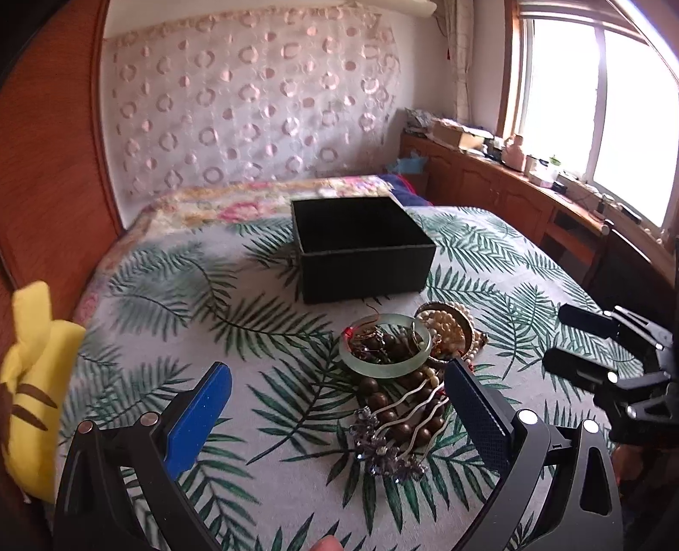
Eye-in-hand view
Report the depth value at the bed at (167, 296). Answer: 9.8 inches.
What distance separates pixel (161, 133) from the camera? Answer: 57.4 inches.
Estimate the distance between the camera and pixel (267, 367). Answer: 7.7 inches.
Pixel (431, 337) vs pixel (499, 241): is the first one farther from the camera? Yes or no? Answer: No.
Depth reading at pixel (292, 195)? Answer: 50.1 inches.
